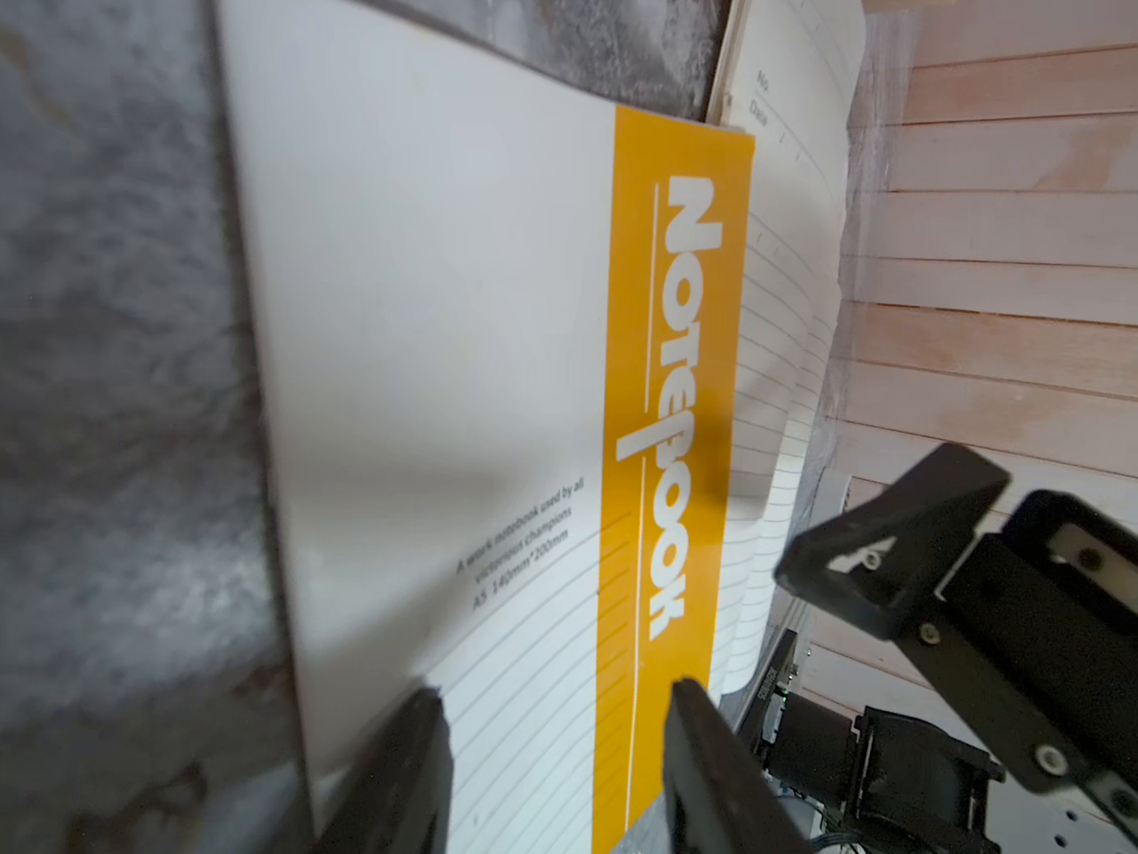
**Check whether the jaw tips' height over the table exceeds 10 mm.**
Yep

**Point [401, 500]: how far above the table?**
0 mm

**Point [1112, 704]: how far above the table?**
118 mm

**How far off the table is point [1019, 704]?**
102 mm

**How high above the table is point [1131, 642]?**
119 mm

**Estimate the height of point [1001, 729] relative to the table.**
100 mm

